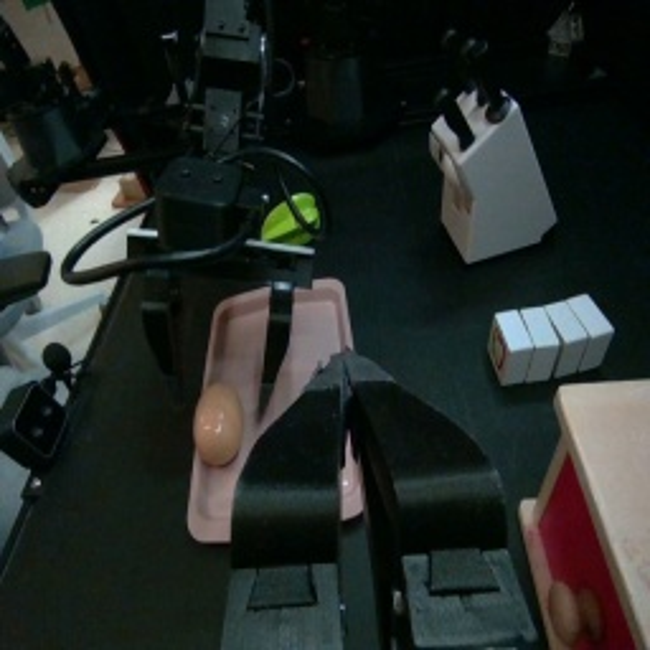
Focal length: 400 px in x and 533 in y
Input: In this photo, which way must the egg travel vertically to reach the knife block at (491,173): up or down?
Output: up
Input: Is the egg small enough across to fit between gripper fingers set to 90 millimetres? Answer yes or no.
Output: Yes.
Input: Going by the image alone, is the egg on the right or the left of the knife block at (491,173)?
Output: left
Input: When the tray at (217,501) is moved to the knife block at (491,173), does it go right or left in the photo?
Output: right
